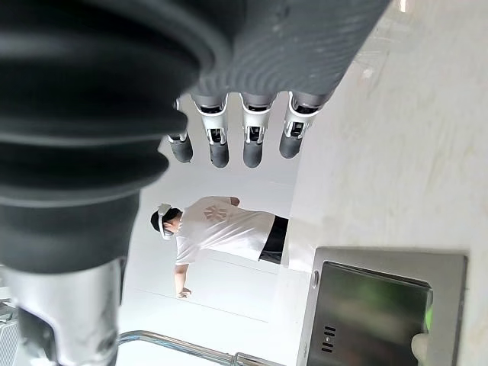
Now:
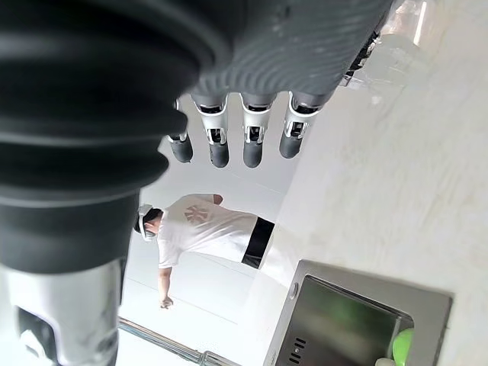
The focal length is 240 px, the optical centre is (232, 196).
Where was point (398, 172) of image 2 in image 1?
[396, 139]
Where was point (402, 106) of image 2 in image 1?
[390, 71]
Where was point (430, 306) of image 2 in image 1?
[446, 269]
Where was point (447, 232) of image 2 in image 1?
[453, 189]
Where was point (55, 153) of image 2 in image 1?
on the gripper
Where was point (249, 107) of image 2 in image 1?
on the gripper
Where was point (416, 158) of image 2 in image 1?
[412, 120]
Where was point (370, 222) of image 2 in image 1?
[377, 195]
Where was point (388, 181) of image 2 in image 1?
[388, 150]
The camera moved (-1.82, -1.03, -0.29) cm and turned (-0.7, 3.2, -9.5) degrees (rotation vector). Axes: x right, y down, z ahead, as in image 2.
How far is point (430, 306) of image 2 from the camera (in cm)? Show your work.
In image 1: (446, 269)
Lens distortion: small
With the camera's turn undone = (446, 269) rotated by (0.7, -3.2, 9.5) degrees = (409, 294)
Disparity in x = 409 - 430 = -21 px
Pixels from centre = 409 - 232 = 177 px
Depth = (focal length * move right - pixels from centre * move ahead) / disparity = (240 * (-1.82) - 177 * (-0.29)) / (-21) = (-436.8 - (-51.33)) / (-21) = -385.47 / (-21) = 18.4 cm
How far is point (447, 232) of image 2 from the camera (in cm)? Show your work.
In image 1: (453, 189)
Lens distortion: small
With the camera's turn undone = (453, 189) rotated by (0.7, -3.2, 9.5) degrees = (428, 220)
Disparity in x = 428 - 447 = -19 px
Pixels from centre = 428 - 232 = 196 px
Depth = (focal length * move right - pixels from centre * move ahead) / disparity = (240 * (-1.82) - 196 * (-0.29)) / (-19) = (-436.8 - (-56.84)) / (-19) = -379.96 / (-19) = 20.0 cm
